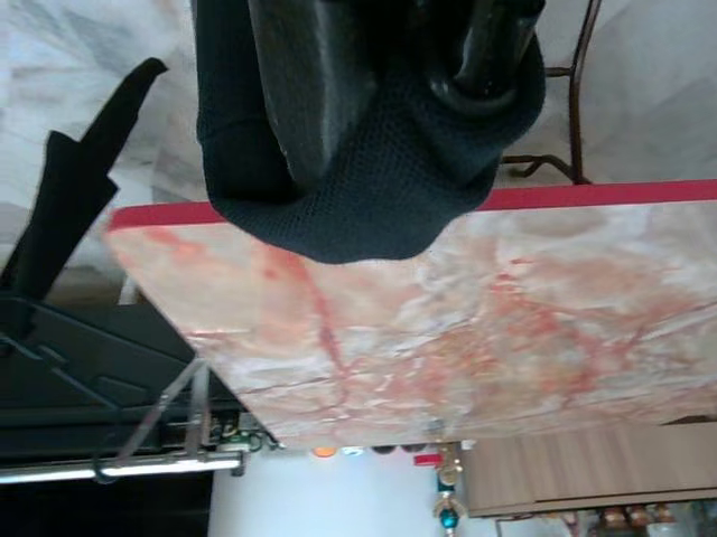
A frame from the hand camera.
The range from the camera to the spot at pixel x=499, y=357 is 44 cm.
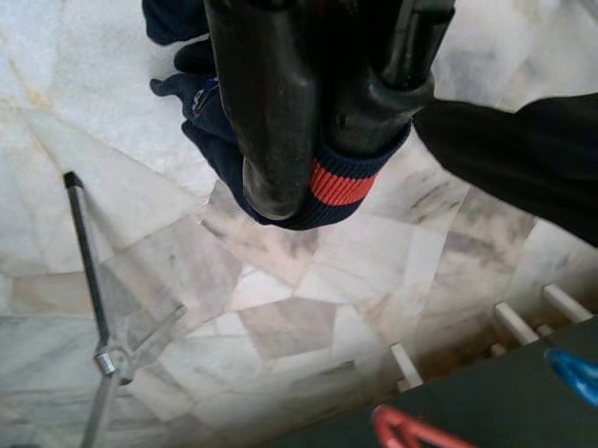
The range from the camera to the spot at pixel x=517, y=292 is 129 cm.
